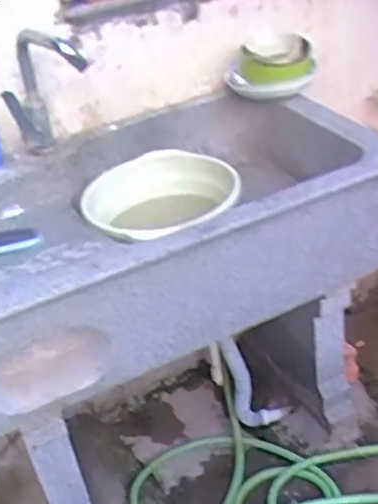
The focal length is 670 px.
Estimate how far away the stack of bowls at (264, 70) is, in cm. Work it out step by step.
Endpoints: (227, 70), (316, 70)
Physical size ≈ 19.2 cm
Size in pixels = 316 − 227 = 89 px
Distance from the camera = focal length × physical size ÷ size in pixels = 670 × 19.2 ÷ 89 = 144.5 cm
